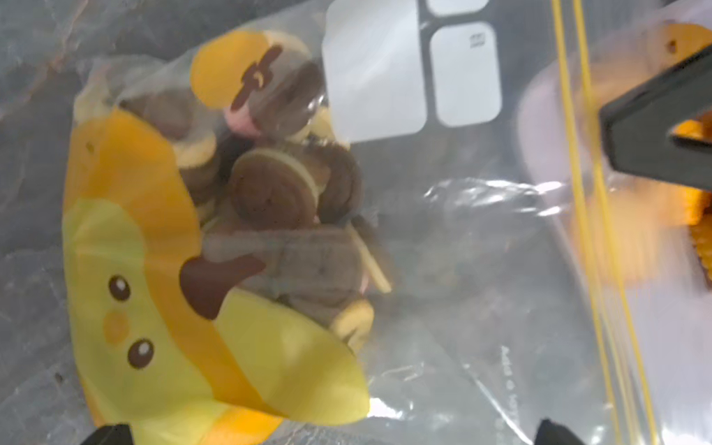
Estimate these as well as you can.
The range from the camera to the surface at (618,141) is fourteen centimetres.
Between the surface at (235,116) and the surface at (28,24), the one that lies farther from the camera is the surface at (28,24).
Taking depth into account, the surface at (346,340) and the surface at (567,414) are thirteen centimetres apart.
